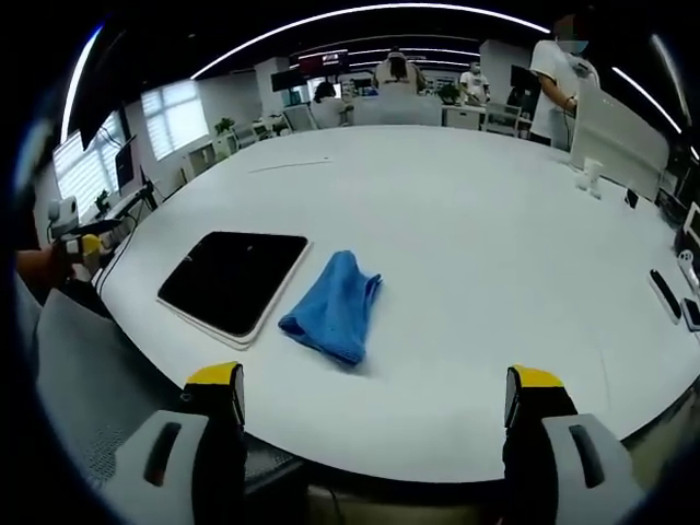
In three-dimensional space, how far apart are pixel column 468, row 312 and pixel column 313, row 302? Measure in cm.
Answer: 14.3 cm
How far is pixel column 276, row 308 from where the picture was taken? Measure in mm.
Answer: 218 mm
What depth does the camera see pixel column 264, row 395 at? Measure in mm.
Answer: 154 mm
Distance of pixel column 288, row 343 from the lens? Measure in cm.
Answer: 19.0 cm
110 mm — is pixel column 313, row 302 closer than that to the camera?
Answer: no
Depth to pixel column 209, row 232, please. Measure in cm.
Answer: 37.0 cm
